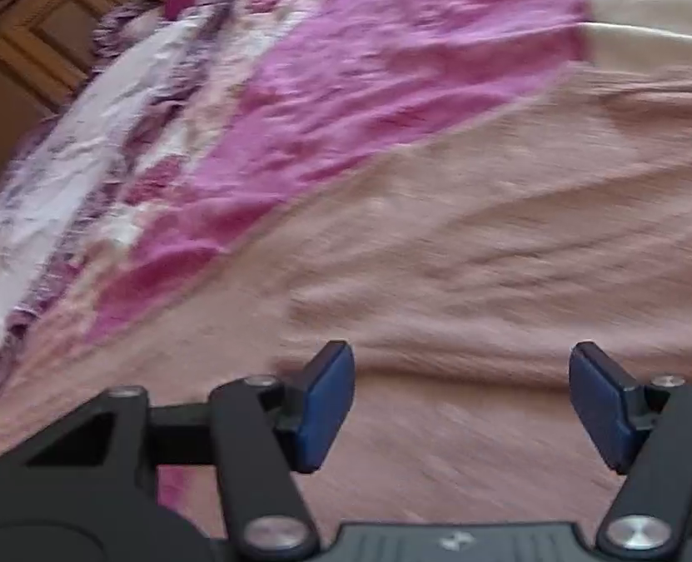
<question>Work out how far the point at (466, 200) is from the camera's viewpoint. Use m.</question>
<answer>Depth: 0.325 m.</answer>
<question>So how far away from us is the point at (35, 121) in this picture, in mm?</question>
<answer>That's 1136 mm.</answer>
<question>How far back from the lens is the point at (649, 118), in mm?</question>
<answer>Somewhere near 280 mm.</answer>
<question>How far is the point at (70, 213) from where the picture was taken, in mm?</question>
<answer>Estimated at 756 mm.</answer>
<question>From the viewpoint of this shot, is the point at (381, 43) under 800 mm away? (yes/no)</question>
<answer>yes</answer>
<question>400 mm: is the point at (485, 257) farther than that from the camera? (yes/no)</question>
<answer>no</answer>
